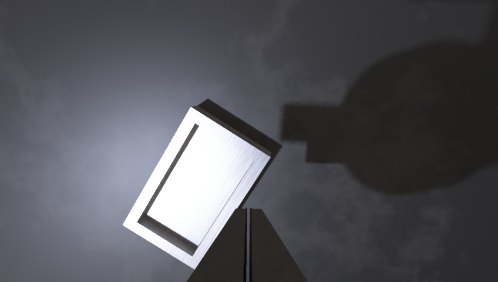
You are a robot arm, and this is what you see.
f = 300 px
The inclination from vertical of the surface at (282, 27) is 90 deg.
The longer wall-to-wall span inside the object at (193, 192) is 7.4 centimetres.
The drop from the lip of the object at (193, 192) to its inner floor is 0.8 centimetres.
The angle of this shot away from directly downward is 11 deg.
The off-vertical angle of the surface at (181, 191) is 90 deg.
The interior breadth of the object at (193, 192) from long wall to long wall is 4.1 centimetres.
